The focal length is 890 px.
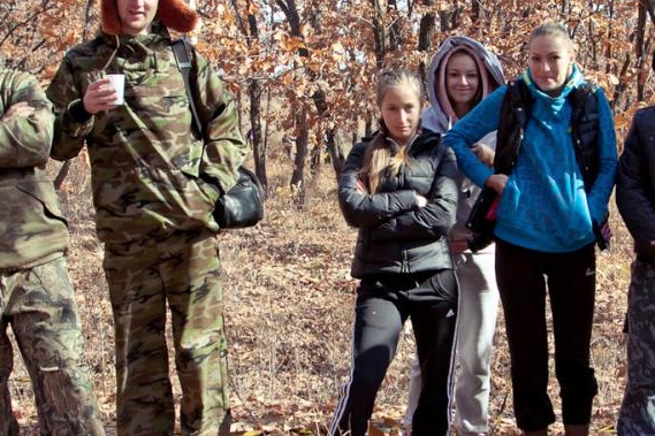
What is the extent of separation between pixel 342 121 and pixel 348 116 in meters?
0.25

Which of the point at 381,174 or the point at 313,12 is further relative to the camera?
the point at 313,12

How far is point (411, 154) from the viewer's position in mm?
4526

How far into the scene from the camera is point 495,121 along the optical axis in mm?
4667

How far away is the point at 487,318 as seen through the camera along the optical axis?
5150 millimetres

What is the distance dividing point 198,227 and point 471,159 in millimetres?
1437

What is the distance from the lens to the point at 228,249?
14119 mm

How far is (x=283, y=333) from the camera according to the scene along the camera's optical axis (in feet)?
30.9

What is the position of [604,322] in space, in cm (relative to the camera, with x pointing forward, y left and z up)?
(1022, -326, -123)

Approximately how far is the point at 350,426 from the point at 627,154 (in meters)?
1.89

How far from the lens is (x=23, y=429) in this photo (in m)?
5.64

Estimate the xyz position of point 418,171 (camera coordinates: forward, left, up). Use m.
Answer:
(4.46, -0.46, 0.23)

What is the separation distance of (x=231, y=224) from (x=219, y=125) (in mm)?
511

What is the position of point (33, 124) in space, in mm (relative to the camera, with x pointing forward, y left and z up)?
(4081, 1287, 411)

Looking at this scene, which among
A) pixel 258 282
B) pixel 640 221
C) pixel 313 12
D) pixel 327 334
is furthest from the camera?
pixel 313 12

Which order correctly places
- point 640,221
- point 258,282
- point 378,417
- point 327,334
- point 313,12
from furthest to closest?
point 313,12 → point 258,282 → point 327,334 → point 378,417 → point 640,221

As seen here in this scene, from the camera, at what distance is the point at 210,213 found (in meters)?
4.49

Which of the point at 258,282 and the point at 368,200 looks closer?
the point at 368,200

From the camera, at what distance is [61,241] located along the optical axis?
428 cm

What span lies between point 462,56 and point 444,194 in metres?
1.04

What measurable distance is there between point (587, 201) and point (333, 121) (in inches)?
273

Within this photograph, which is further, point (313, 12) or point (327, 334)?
point (313, 12)

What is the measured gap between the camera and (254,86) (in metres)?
13.7
